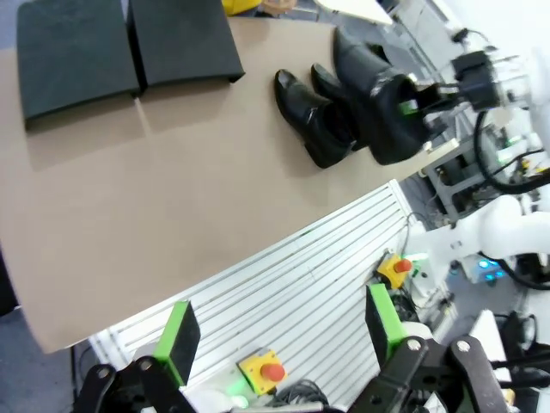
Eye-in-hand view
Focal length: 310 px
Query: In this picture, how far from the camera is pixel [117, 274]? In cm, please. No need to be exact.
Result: about 43 centimeters
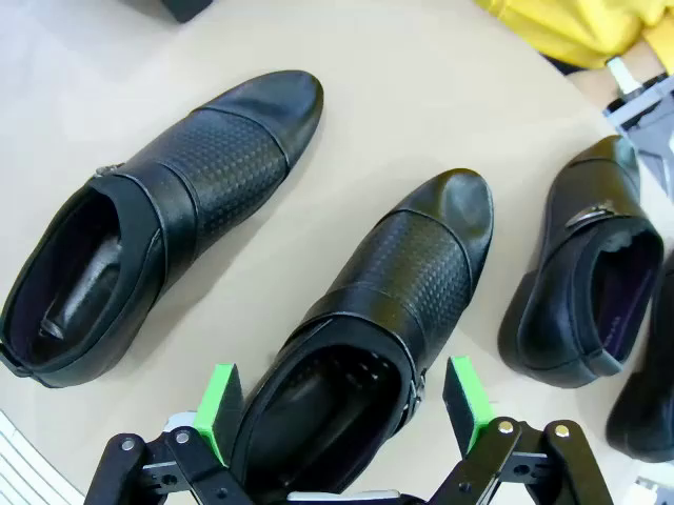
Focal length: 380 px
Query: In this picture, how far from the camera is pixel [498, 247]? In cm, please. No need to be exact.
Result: about 29 centimeters
